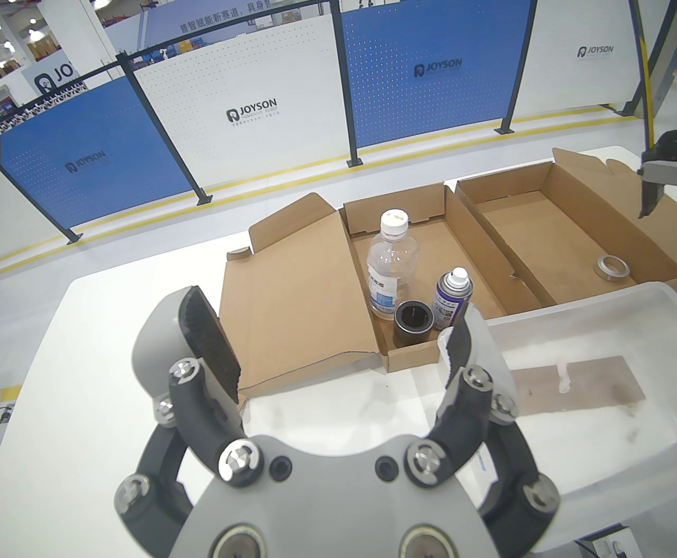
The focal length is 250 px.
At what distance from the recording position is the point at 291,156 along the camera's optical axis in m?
2.266

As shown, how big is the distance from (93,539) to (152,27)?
267.8 cm

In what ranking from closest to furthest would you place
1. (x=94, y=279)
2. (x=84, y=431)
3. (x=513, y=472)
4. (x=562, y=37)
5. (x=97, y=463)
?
(x=513, y=472) → (x=97, y=463) → (x=84, y=431) → (x=94, y=279) → (x=562, y=37)

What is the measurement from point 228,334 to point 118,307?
12.20 inches

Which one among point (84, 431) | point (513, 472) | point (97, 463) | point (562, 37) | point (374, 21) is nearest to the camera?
point (513, 472)

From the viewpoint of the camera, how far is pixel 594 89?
6.689 ft

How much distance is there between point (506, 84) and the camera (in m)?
2.000

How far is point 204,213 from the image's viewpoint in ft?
7.462

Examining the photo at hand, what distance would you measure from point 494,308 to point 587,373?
0.463ft

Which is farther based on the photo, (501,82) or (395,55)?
(501,82)

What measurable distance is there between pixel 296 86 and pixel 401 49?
816 mm

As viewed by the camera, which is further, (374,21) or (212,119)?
(212,119)

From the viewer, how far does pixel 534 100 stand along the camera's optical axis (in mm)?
2108

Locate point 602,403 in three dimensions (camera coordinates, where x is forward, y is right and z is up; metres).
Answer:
(0.290, 0.340, -0.143)

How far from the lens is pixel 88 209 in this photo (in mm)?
2316

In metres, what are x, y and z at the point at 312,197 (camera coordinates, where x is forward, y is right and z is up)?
(0.488, -0.040, 0.179)

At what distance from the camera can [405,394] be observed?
1.121ft

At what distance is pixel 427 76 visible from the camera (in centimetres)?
192.0

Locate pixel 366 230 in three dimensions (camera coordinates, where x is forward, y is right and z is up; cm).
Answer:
(52.4, 6.9, 12.4)

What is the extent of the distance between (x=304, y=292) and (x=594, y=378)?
1.385 ft

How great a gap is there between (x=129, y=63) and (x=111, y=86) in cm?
22.2

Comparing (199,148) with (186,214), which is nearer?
(199,148)

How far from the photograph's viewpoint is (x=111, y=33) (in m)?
1.533
